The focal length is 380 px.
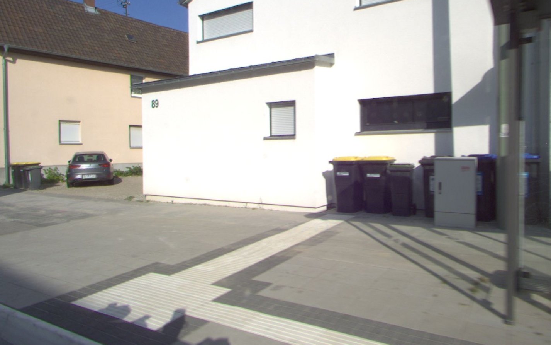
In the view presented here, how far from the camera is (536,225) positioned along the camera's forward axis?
5568 millimetres

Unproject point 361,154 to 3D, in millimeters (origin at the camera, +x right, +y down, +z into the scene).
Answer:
(1865, -379, 7984)

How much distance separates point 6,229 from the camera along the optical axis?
8068 mm

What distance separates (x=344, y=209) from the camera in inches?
293

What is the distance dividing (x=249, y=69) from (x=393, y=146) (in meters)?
3.56

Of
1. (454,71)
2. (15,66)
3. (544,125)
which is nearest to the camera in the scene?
(544,125)

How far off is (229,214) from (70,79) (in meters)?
16.0

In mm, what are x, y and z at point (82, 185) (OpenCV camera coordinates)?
(-8015, 516, 16551)

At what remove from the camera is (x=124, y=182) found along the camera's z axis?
17.8 m

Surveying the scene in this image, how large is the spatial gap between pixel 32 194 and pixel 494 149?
1432cm

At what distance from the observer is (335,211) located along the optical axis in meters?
7.77

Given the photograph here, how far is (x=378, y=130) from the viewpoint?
7.92 m

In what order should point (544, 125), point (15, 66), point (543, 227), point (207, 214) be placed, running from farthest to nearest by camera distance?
1. point (15, 66)
2. point (207, 214)
3. point (544, 125)
4. point (543, 227)

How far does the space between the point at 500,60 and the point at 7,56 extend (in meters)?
19.8

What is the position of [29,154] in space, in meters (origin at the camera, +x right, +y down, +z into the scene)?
(-11.47, -0.83, 18.73)

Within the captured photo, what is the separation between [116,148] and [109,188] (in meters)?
7.17

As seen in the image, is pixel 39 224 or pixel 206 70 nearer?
pixel 39 224

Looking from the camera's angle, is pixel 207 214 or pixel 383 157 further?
pixel 207 214

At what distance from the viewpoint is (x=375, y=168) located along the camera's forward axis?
7.14 metres

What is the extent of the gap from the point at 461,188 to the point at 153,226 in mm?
5371

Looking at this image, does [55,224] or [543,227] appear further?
[55,224]

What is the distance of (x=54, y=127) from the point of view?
1935 cm

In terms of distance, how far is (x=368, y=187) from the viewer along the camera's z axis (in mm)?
7220
